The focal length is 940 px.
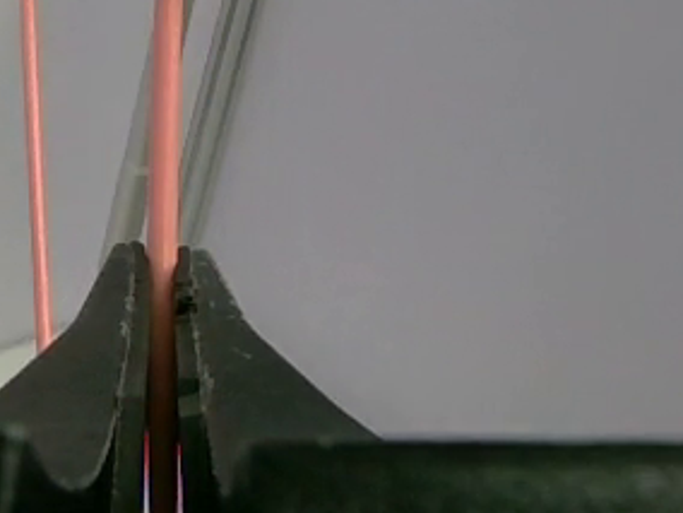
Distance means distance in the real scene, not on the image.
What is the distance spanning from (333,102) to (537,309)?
26.9 centimetres

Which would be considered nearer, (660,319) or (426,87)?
(660,319)

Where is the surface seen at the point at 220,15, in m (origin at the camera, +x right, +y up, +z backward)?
(-0.124, 0.246, -0.936)

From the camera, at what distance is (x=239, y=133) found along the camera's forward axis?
3.255 feet

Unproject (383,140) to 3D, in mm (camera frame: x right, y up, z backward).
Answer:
(38, 110, -899)

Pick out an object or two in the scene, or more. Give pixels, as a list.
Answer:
- bare pink hanger [171, 3]

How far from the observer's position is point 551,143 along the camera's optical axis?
81.3 centimetres

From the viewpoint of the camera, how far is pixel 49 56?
2.531ft

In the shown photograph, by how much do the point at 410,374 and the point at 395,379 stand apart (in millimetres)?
18

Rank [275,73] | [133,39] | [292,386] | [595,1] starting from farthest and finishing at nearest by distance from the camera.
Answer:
[275,73], [133,39], [595,1], [292,386]

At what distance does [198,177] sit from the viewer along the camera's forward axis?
1.014 m

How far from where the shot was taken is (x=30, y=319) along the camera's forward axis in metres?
0.924

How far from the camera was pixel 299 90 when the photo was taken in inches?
36.92

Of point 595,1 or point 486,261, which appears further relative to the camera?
point 486,261

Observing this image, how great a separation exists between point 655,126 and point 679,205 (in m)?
0.064

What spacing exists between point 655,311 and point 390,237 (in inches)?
9.45

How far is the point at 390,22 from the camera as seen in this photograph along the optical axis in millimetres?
867

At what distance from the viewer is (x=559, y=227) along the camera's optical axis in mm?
826
